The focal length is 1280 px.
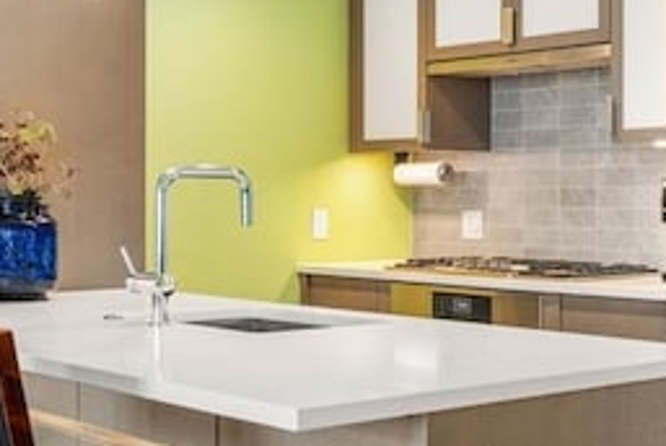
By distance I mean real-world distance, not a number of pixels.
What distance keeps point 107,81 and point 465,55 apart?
1.51m

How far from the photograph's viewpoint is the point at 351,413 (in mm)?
1768

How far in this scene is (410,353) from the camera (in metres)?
2.28

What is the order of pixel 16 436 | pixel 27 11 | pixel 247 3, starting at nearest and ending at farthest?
pixel 16 436 < pixel 27 11 < pixel 247 3

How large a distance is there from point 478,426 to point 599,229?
2.99 meters

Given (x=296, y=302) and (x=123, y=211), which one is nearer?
(x=123, y=211)

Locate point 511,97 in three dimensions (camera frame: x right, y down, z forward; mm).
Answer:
(727, -511, 5154)

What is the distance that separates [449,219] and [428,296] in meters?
0.89

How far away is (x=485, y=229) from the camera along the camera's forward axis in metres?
5.26

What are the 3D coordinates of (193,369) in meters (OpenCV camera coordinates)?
(-0.23, 0.24, 2.12)

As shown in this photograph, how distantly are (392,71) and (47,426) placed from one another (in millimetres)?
2746

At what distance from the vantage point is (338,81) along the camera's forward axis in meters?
5.38

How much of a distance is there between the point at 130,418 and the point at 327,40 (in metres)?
3.05

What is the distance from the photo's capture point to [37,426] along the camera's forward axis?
285 cm

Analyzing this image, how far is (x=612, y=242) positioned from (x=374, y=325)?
2.13m

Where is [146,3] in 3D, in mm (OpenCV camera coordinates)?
(-647, -762, 4458)

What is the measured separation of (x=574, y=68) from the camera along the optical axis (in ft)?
15.7

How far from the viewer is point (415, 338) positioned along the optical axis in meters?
2.54

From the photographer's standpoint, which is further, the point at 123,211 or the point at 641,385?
the point at 123,211

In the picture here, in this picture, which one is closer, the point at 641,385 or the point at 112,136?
the point at 641,385

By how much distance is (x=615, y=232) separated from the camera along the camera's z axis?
473cm

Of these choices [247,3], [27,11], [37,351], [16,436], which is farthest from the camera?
[247,3]

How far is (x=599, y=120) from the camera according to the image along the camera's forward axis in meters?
4.76
